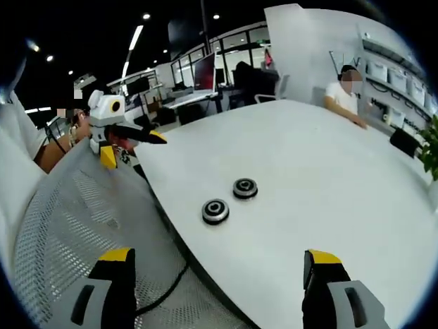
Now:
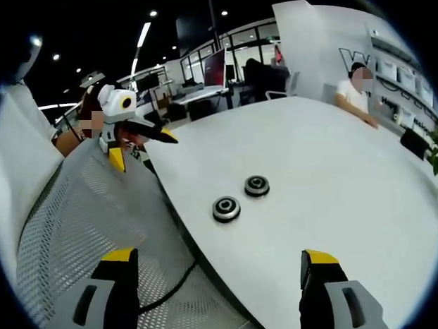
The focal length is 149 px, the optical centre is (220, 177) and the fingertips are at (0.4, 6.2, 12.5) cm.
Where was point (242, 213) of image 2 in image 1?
[231, 215]
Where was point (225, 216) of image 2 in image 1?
[214, 218]
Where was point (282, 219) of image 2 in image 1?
[271, 221]
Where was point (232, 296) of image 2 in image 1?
[224, 297]
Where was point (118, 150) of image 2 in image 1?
[110, 148]
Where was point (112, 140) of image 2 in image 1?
[103, 140]
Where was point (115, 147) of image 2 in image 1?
[106, 145]
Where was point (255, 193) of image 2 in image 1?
[243, 195]
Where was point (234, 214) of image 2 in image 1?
[223, 216]
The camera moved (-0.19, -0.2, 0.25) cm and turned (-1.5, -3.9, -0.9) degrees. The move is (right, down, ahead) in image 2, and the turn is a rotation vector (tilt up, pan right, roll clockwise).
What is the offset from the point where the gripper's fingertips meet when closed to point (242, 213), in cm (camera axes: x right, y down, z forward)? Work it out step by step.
Match in image 1: (231, 215)
Lens distortion: small
Without the rotation = (231, 215) rotated by (1.5, 3.9, 0.9) degrees = (241, 211)
Disparity in y = 211 - 213 = -2 px, too small to triangulate
Estimated depth ~ 22.6 cm
Right of the camera ~ 3.4 cm
Down from the camera ~ 5.7 cm
From the fingertips = (right, down, depth) - fingertips = (3.4, 5.7, 22.6) - (0.4, 6.2, 12.5) = (3.0, -0.5, 10.1) cm
Between the fingers? no
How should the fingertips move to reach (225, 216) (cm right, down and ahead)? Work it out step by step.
Match in image 1: (214, 218)
Lens distortion: small
Without the rotation = (214, 218) rotated by (1.5, 3.9, 0.9) degrees = (224, 214)
Disparity in y = 214 - 216 = -2 px, too small to triangulate
Estimated depth ~ 21.3 cm
Right of the camera = (x - centre x) * depth / focal length = (225 - 220) * 21.3 / 149 = 0.7 cm
Down from the camera = (y - centre y) * depth / focal length = (216 - 177) * 21.3 / 149 = 5.6 cm
From the fingertips = (right, down, depth) - fingertips = (0.7, 5.6, 21.3) - (0.4, 6.2, 12.5) = (0.3, -0.6, 8.8) cm
Between the fingers? no
